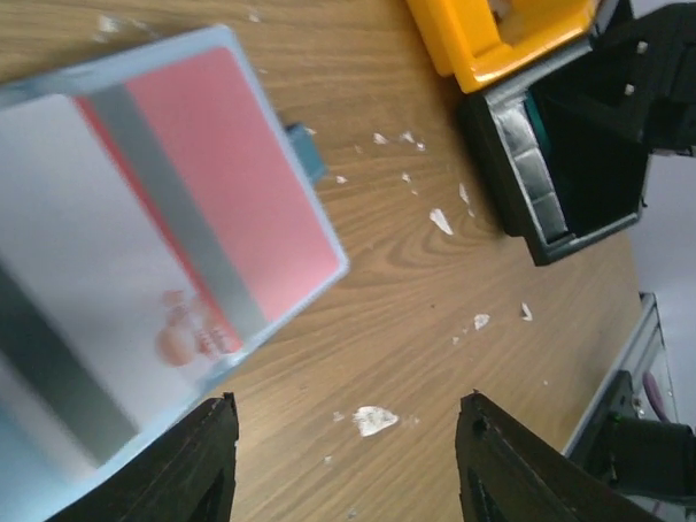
How far off is the spot at pixel (652, 498) from whoever took this picture? No need to be exact.
37 centimeters.

Tell me which of the spot at pixel (465, 340) and the spot at pixel (255, 428) sits nearer to the lens.
The spot at pixel (255, 428).

Depth reading at the spot at pixel (624, 41)? No need to be exact.
24 centimeters.

Work out how far the spot at pixel (567, 409) is from the camera's viewpoint. No need to be exact.
37 centimeters.

